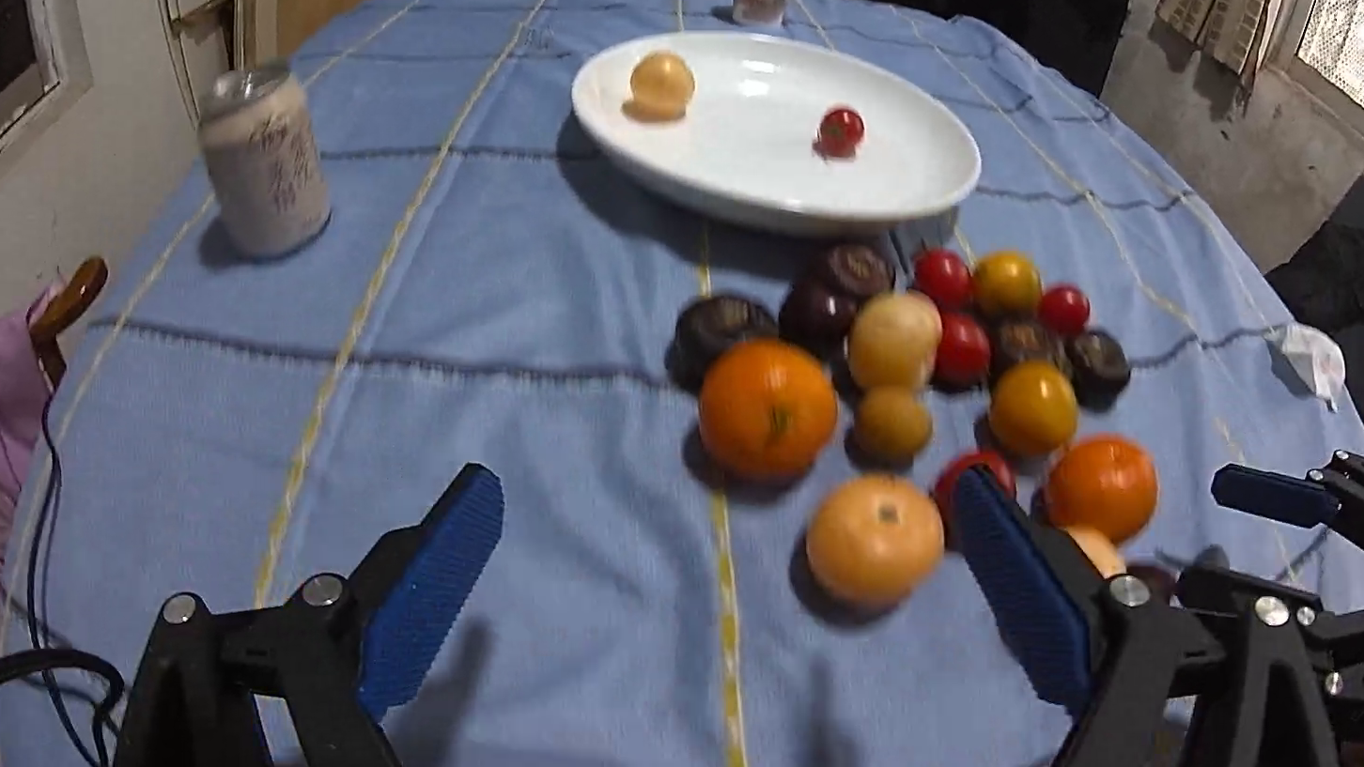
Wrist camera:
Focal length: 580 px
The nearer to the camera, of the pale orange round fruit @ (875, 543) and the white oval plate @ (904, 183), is the pale orange round fruit.
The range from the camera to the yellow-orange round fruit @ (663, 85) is 0.339 m.
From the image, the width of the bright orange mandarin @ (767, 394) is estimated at 0.045 m.
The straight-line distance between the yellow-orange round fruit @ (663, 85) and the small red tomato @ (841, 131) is 0.114 m.
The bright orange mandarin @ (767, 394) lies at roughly 0.174 m from the camera.
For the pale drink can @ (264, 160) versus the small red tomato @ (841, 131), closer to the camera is the pale drink can.
